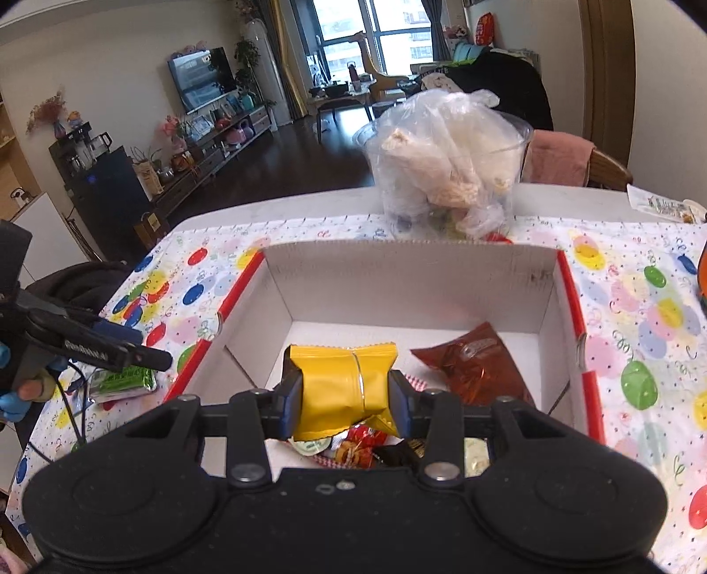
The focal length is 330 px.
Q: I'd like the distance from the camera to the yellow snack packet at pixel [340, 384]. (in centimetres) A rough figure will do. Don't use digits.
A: fourteen centimetres
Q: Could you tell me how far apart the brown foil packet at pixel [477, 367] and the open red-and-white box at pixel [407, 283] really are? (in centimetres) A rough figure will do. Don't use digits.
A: ten centimetres
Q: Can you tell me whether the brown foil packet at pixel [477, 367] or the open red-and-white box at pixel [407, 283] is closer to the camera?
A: the brown foil packet
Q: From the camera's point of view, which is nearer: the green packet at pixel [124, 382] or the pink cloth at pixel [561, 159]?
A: the green packet
